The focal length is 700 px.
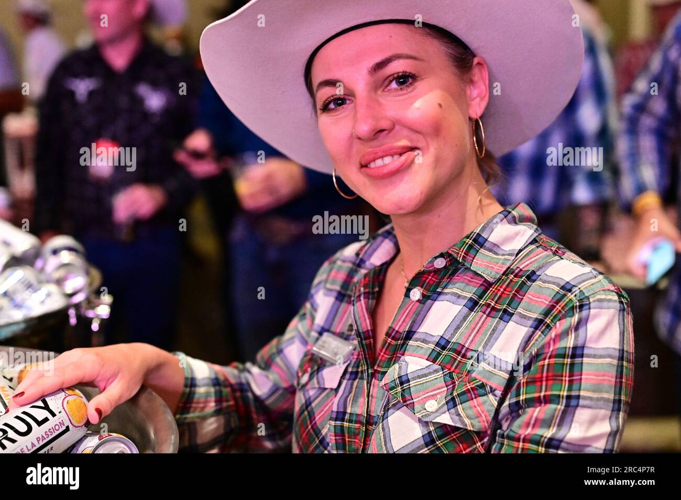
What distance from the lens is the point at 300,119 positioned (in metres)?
1.38

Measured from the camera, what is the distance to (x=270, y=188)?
2.35m

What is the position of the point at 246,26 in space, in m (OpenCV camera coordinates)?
(-0.15, -0.37, 1.16)

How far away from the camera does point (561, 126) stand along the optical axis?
240 cm

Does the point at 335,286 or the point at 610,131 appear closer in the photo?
the point at 335,286

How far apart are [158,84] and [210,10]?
0.81 metres

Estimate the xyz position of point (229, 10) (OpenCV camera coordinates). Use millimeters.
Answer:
(-412, -886, 2602)

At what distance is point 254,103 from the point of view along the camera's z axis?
1355 millimetres

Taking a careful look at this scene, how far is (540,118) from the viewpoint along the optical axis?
1320mm

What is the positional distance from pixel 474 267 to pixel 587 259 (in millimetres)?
982

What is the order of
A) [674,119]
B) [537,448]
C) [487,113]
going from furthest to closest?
[674,119]
[487,113]
[537,448]

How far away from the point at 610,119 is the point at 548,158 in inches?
11.9

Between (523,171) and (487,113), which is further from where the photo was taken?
(523,171)

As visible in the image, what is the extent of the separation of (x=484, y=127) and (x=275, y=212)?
1242 mm

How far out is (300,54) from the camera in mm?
1205

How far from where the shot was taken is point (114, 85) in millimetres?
2576

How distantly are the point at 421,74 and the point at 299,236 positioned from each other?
137 cm

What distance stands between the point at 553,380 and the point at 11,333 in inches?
35.2

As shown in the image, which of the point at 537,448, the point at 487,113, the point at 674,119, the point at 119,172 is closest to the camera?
the point at 537,448

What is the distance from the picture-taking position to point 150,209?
2562mm

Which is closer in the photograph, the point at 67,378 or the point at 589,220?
the point at 67,378

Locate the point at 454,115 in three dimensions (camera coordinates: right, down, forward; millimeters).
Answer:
(180, -212, 1108)

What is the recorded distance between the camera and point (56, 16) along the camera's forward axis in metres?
3.89
